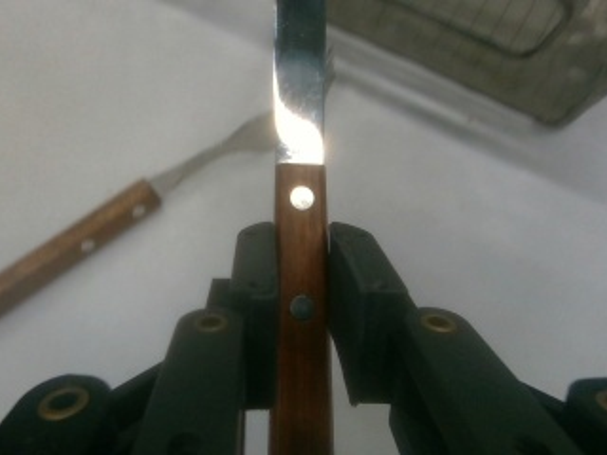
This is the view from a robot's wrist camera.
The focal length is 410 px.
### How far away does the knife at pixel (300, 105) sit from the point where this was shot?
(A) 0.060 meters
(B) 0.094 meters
B

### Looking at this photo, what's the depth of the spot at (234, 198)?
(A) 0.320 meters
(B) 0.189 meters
B

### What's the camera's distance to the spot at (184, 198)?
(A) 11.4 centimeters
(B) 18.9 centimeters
B

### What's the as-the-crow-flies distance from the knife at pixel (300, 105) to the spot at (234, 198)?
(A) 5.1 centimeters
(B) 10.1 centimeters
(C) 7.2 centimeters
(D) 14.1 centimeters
B

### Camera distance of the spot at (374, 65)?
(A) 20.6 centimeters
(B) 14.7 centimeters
A

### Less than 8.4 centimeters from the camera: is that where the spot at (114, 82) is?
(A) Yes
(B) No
B

